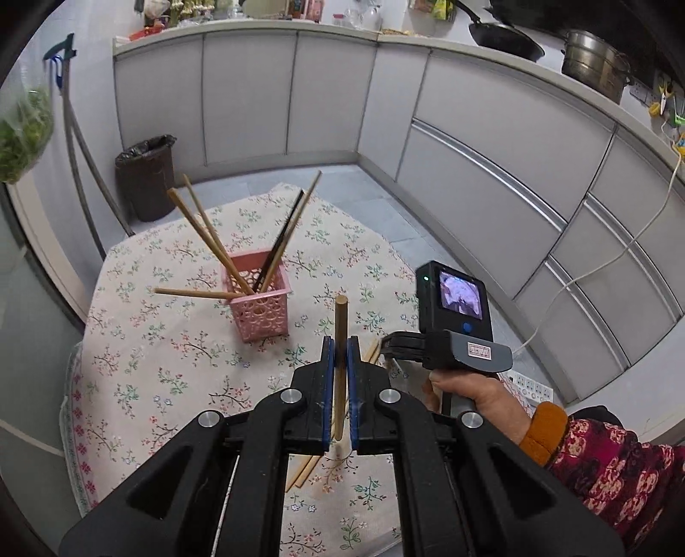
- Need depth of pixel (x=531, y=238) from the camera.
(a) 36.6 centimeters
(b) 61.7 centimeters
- b
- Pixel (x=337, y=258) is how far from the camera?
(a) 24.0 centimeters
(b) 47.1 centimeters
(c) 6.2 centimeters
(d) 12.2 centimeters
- b
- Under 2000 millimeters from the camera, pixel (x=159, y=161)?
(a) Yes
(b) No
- a
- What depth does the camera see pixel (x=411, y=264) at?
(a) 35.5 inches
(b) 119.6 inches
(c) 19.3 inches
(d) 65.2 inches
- a
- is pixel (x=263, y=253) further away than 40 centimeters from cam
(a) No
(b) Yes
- a
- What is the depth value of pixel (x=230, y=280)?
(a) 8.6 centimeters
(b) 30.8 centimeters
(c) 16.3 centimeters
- b
